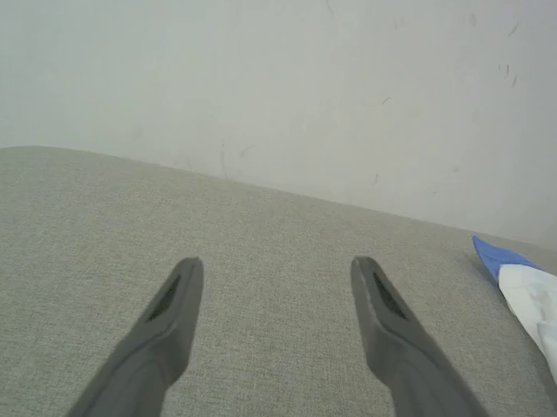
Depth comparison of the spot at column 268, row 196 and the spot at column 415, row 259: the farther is the spot at column 268, row 196.
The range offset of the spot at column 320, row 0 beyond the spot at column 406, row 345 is 44.9 centimeters.
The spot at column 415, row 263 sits 37.4 centimeters from the camera.
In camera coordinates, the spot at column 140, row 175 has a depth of 44.7 centimeters.
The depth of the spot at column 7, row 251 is 28.6 centimeters.
